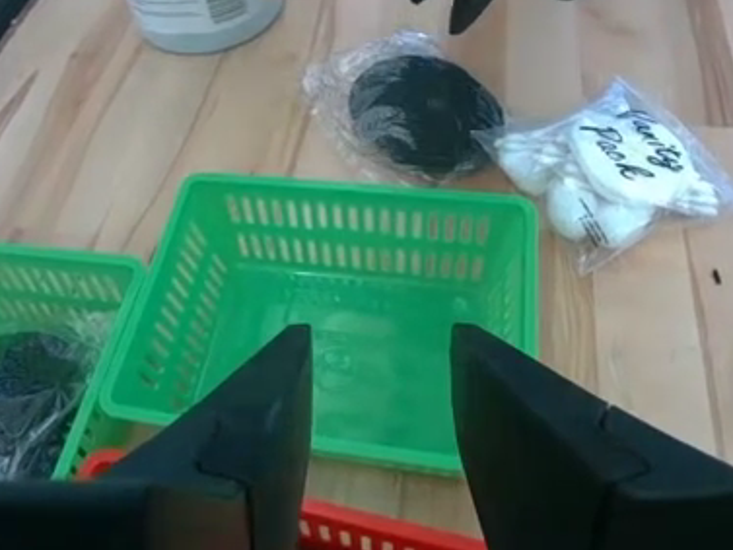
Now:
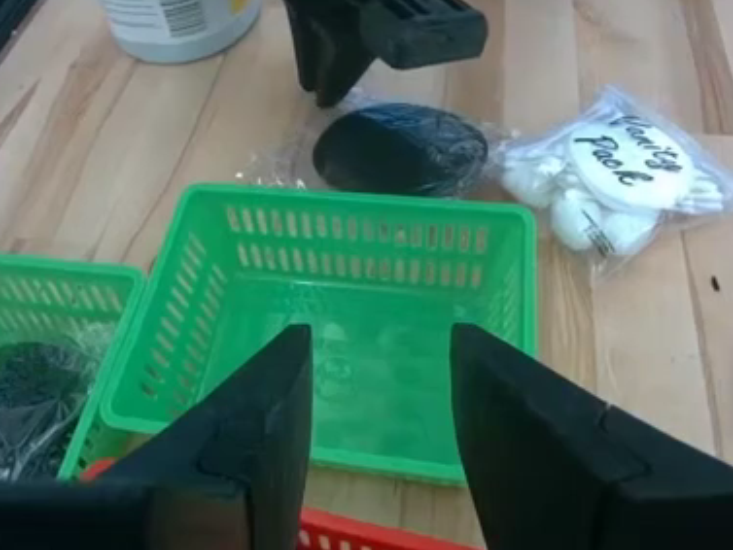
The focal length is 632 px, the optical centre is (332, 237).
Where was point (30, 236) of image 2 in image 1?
[29, 225]
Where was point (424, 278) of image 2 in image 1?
[425, 270]
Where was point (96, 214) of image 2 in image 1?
[95, 204]
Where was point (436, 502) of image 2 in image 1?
[437, 492]
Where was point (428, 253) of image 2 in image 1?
[429, 244]
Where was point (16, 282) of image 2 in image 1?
[15, 272]
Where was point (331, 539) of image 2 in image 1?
[331, 529]
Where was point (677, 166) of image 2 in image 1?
[678, 165]
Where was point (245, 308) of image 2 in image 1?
[246, 298]
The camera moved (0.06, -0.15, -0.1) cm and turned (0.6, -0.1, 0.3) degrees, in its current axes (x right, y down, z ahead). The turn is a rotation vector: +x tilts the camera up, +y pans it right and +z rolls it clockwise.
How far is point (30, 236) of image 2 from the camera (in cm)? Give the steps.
Same point in image 1: (29, 225)
Lens distortion: small
Corrected for the turn = (29, 225) rotated by (-0.6, 0.1, -0.3) degrees = (30, 233)
Parallax in y = 233 - 236 = -3 px, too small to triangulate
Depth ≈ 35.3 cm
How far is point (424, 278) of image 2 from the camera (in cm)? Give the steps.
Same point in image 1: (425, 270)
Lens distortion: small
Corrected for the turn = (425, 270) rotated by (-0.6, 0.1, -0.3) degrees = (426, 276)
Parallax in x = 426 - 424 = 2 px, too small to triangulate
Depth ≈ 29.7 cm
